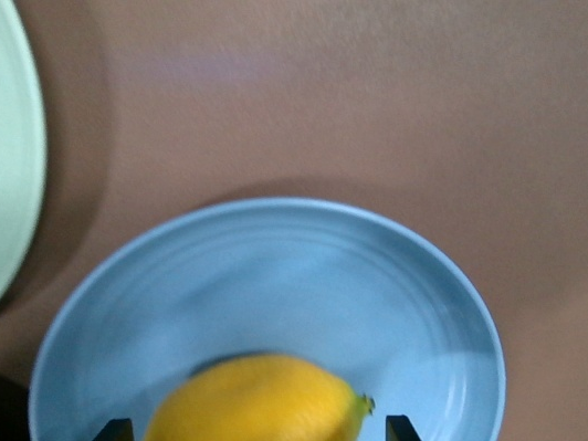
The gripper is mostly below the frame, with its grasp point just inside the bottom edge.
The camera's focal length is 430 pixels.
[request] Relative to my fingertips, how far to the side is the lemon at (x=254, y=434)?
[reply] left 2 millimetres
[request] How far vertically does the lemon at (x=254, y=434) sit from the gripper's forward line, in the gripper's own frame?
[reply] down 1 millimetre
